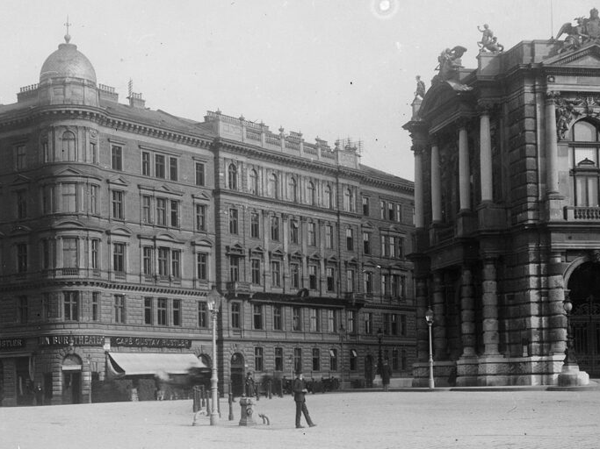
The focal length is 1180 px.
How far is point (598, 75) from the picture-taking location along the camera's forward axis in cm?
5255

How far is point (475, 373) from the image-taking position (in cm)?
5447

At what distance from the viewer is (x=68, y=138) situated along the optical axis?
7958cm

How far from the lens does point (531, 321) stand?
5174 centimetres

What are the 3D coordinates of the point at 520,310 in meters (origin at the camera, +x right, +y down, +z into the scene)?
(9.85, 3.83, 52.61)

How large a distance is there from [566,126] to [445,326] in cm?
1346

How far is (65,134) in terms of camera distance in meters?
79.6

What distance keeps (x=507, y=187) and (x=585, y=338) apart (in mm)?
7788

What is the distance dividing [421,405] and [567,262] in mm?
13085

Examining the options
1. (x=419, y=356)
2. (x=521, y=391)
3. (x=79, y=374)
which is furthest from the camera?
(x=79, y=374)

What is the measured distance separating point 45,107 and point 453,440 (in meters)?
58.9

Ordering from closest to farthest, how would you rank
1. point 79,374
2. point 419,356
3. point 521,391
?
point 521,391
point 419,356
point 79,374

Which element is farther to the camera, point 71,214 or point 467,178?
point 71,214

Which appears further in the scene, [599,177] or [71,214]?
[71,214]

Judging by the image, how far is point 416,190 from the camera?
64.4m

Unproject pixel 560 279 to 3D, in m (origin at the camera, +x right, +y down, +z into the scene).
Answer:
(11.35, 2.40, 51.44)

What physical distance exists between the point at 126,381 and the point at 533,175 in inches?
1408

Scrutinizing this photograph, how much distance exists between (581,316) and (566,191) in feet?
19.4

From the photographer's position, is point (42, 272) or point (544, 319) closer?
point (544, 319)

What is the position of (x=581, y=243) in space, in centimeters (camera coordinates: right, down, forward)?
(1231, 83, 5161)

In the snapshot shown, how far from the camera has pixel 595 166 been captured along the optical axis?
53147mm

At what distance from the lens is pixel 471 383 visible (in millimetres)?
54402

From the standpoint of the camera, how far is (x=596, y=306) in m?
53.8
